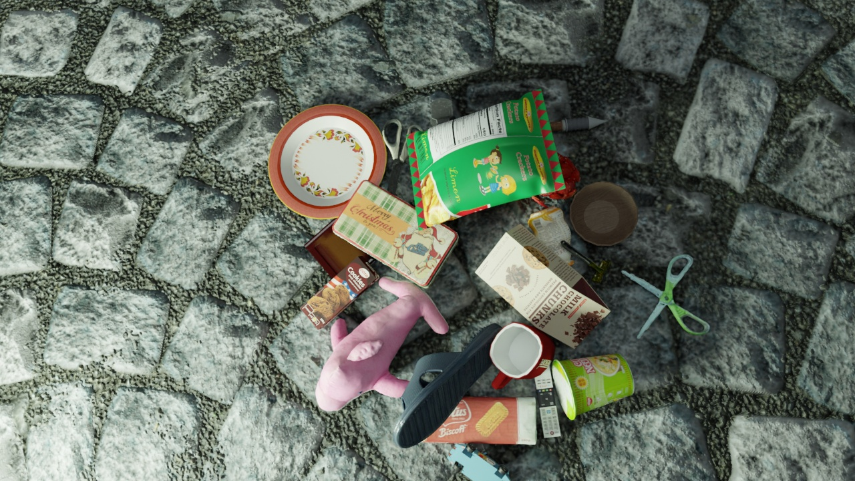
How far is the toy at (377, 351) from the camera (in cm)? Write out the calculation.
Endpoints: (417, 285), (327, 411)
Actual size ≈ 26.1 cm
Apparent size = √((417 - 327)² + (411 - 285)²) = 155 px
Focal length ≈ 610 px
Distance from the camera = focal length · actual size / apparent size = 610 · 26.1 / 155 = 102.7 cm
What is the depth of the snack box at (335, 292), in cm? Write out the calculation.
Endpoints: (309, 319), (369, 266)
Actual size ≈ 14.3 cm
Apparent size = √((369 - 309)² + (319 - 266)²) = 80 px
Distance from the camera = focal length · actual size / apparent size = 610 · 14.3 / 80 = 109.0 cm
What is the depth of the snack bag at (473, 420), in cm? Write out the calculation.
Endpoints: (424, 440), (536, 441)
Actual size ≈ 19.0 cm
Apparent size = √((536 - 424)² + (441 - 440)²) = 112 px
Distance from the camera = focal length · actual size / apparent size = 610 · 19.0 / 112 = 103.5 cm
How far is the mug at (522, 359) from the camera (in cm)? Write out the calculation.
Endpoints: (518, 322), (518, 379)
Actual size ≈ 9.4 cm
Apparent size = 379 - 322 = 57 px
Distance from the camera = focal length · actual size / apparent size = 610 · 9.4 / 57 = 100.6 cm
